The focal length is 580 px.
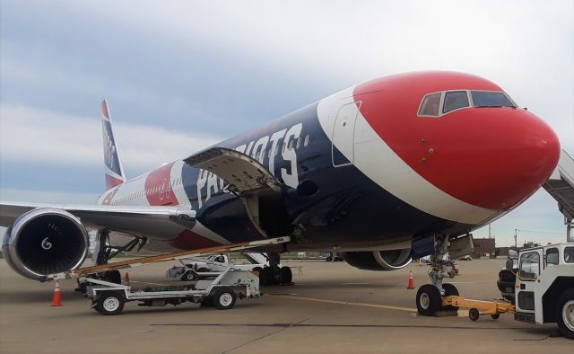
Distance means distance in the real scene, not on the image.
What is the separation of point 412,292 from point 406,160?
7.09 m

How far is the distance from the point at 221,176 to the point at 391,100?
3.78 metres

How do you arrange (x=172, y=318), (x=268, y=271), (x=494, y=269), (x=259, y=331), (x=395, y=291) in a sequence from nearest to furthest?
(x=259, y=331) → (x=172, y=318) → (x=395, y=291) → (x=268, y=271) → (x=494, y=269)

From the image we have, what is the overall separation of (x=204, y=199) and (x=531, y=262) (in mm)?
7553

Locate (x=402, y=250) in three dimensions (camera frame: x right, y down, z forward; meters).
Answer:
(2.61, 1.65, 13.20)

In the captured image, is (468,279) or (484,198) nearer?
(484,198)

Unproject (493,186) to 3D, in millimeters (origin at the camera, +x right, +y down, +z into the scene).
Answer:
(2840, 129, 8016)

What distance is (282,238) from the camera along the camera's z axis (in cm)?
1105

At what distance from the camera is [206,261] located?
2134 centimetres

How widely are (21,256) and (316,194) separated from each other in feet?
20.4

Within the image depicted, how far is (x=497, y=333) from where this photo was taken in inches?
300

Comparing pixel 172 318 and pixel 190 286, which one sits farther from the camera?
pixel 190 286

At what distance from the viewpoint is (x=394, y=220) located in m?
9.16

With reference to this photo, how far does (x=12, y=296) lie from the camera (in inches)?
571

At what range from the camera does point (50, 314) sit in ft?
34.3

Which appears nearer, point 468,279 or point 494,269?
point 468,279

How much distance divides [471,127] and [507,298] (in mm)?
3136

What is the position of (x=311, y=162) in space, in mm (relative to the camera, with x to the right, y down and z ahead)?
(426, -255, 10070)

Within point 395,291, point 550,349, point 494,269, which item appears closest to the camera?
point 550,349

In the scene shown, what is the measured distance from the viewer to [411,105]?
8.80m

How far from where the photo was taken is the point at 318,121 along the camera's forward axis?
10367mm

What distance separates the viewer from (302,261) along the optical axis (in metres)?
48.9

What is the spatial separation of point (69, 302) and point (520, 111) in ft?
33.0
